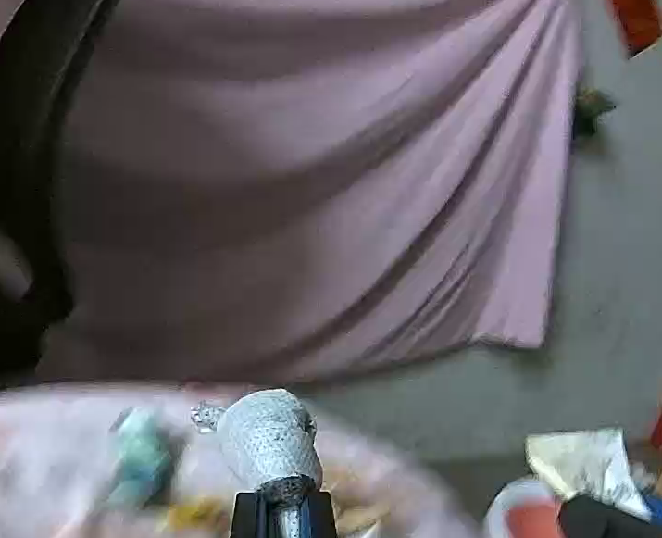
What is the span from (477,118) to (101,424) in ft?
3.903

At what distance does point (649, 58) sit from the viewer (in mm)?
1658

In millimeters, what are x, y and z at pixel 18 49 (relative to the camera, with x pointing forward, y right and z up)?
(664, -417, 324)

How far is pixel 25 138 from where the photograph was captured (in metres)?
0.498

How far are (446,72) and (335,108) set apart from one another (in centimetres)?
30.5

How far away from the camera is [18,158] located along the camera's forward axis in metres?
0.505

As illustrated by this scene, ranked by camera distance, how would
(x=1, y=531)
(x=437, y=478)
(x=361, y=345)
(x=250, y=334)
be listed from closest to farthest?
(x=1, y=531), (x=250, y=334), (x=361, y=345), (x=437, y=478)

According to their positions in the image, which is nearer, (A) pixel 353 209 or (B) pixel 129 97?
(B) pixel 129 97

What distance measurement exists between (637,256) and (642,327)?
0.307 metres

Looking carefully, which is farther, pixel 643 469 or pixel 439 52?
pixel 643 469

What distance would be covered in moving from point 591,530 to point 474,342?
1403mm

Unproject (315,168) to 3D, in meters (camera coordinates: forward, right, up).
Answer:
(1.149, -0.030, 0.206)

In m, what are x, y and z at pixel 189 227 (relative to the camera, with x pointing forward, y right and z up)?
(1.053, -0.265, 0.083)

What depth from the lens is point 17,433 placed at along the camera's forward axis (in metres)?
0.288

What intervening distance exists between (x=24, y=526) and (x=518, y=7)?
1.511m

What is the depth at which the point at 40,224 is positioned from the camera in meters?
0.556

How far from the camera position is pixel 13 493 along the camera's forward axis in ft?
0.798

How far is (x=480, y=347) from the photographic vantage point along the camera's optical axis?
154.1 cm

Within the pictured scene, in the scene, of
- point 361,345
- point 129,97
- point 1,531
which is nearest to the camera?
point 1,531

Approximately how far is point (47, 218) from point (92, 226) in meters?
0.407

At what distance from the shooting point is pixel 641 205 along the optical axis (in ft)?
5.801

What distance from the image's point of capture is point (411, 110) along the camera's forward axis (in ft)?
4.008

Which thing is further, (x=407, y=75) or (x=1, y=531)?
(x=407, y=75)
